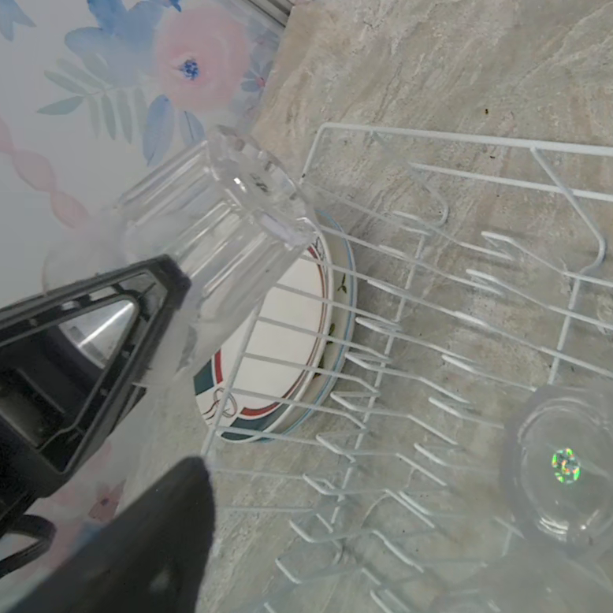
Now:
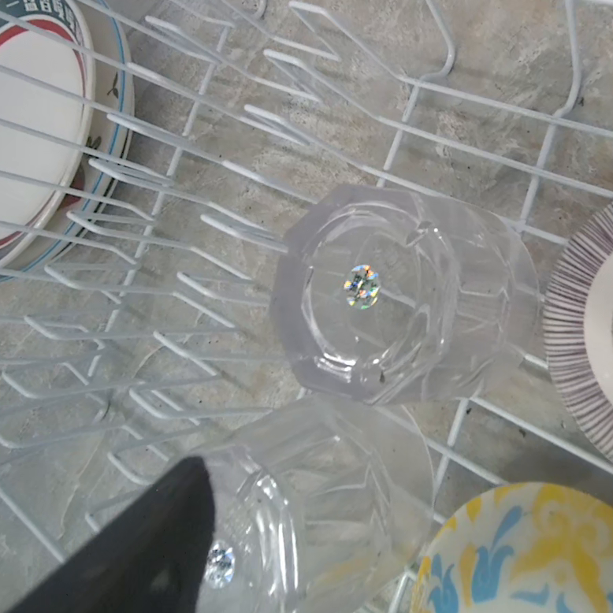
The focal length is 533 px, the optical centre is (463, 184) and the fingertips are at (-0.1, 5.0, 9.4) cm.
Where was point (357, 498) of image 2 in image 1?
out of view
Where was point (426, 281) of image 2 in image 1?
out of view
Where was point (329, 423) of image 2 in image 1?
[541, 576]
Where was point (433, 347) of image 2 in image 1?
out of view
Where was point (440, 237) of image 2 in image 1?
out of view
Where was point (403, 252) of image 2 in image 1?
[594, 437]
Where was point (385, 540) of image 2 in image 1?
out of view
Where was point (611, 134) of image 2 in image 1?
out of view
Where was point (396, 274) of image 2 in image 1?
[591, 455]
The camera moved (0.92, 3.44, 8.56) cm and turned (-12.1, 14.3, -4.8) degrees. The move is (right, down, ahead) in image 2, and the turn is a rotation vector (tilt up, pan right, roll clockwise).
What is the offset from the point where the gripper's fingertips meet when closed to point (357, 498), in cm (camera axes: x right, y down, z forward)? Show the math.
Match in image 1: out of view, so can't triangulate
Depth ≈ 19.8 cm
Right of the camera ≈ -3.9 cm
Down from the camera ≈ 11.0 cm
From the fingertips = (right, down, depth) - fingertips = (-3.9, 11.0, 19.8) - (-0.1, 5.0, 9.4) = (-3.8, 6.0, 10.4) cm
Between the fingers? no
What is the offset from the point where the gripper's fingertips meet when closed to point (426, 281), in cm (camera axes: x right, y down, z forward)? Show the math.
Match in image 1: out of view, so can't triangulate
Depth ≈ 16.8 cm
Right of the camera ≈ -1.1 cm
Down from the camera ≈ 2.9 cm
From the fingertips = (right, down, depth) - fingertips = (-1.1, 2.9, 16.8) - (-0.1, 5.0, 9.4) = (-1.0, -2.1, 7.4) cm
Between the fingers? no
